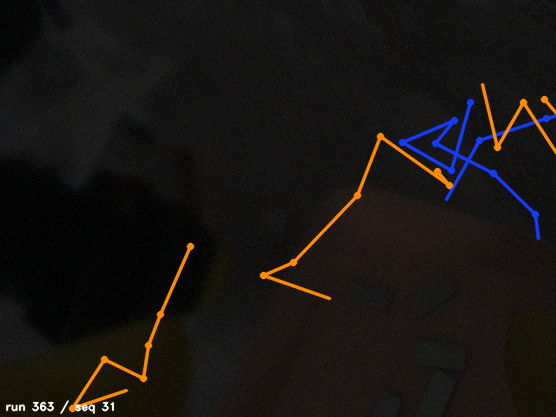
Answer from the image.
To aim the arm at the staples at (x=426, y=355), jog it 0.042m right and 0.135m down.
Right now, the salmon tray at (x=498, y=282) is 0.200m from the gripper tips.
